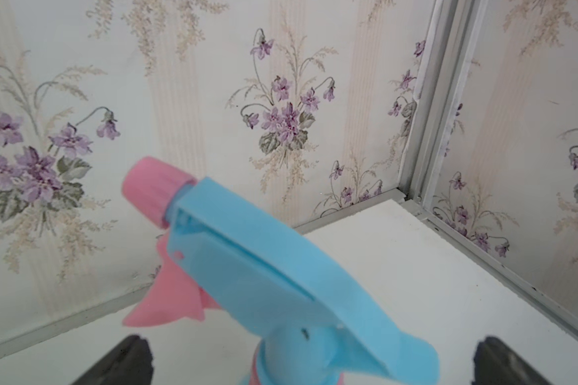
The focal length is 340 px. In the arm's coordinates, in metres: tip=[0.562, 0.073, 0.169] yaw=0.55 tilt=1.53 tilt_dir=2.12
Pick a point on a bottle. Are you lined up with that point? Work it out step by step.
Bottle: at (240, 265)
Spot straight below the gripper: (307, 353)
Offset right in the image ≈ -0.018 m
Offset up in the image ≈ 0.003 m
Image right, in the arm's axes = (cos(yaw), sin(yaw)) = (cos(0.55), sin(0.55)) = (0.853, 0.523)
Image up, in the arm's axes = (-sin(yaw), cos(yaw)) = (-0.523, 0.853)
Move = offset right × image right + offset up × image up = -0.018 × (0.853, 0.523) + 0.003 × (-0.523, 0.853) = (-0.017, -0.007) m
New position = tip + move = (0.562, 0.073) + (-0.017, -0.007) = (0.545, 0.066) m
Distance to move = √((-0.017)² + (-0.007)²) = 0.018 m
Lined up (within 0.02 m)? 0.018 < 0.02, so yes
